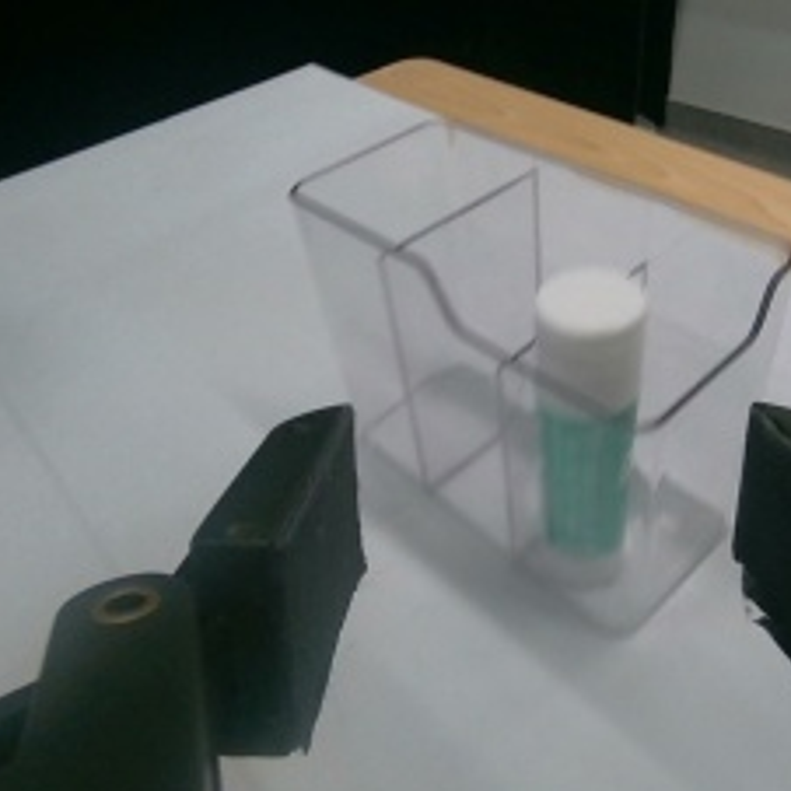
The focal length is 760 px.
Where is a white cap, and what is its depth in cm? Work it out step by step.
Pixel: (589, 302)
Opposite edges: (537, 339), (642, 339)
Size in pixels = 642 - 537 = 105 px
Actual size ≈ 2.8 cm
Distance = focal length * actual size / size in pixels = 760 * 2.8 / 105 = 20.3 cm
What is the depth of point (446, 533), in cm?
24.8
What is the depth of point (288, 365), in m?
0.319
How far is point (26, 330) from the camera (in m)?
0.352
